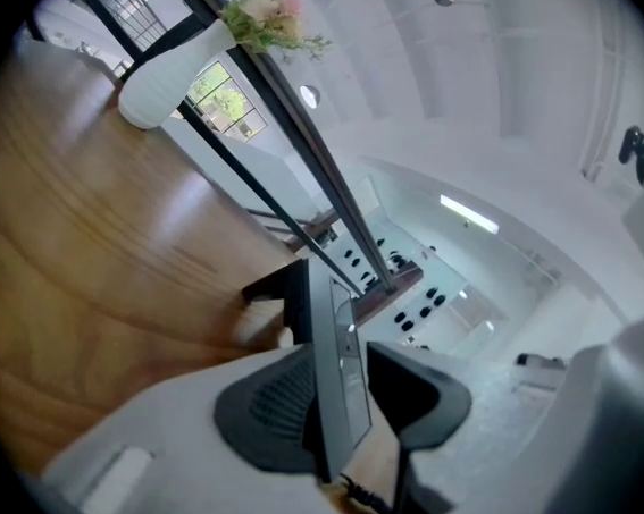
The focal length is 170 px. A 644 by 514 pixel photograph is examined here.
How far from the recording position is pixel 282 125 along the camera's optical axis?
1.295 feet

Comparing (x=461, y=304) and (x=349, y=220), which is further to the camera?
(x=461, y=304)

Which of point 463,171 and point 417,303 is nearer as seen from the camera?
point 463,171

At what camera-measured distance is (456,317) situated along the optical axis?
3.092 metres

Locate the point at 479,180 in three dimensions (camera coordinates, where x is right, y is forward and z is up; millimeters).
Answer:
(1688, 1346, 849)

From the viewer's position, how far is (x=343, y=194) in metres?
0.574

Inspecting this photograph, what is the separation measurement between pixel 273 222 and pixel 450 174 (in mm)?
2258

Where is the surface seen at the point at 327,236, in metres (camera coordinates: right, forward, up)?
(0.160, 4.895, 0.587)

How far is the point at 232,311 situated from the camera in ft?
0.638

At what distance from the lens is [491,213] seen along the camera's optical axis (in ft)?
4.078

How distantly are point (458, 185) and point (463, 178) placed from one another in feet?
0.461

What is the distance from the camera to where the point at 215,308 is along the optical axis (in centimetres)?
17.4

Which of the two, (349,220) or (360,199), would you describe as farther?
(360,199)

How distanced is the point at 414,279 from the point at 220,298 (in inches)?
57.39

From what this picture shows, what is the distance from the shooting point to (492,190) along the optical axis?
4.000 feet

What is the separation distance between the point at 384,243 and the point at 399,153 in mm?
2176

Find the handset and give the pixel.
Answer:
(339, 356)

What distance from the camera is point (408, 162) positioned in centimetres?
212.4
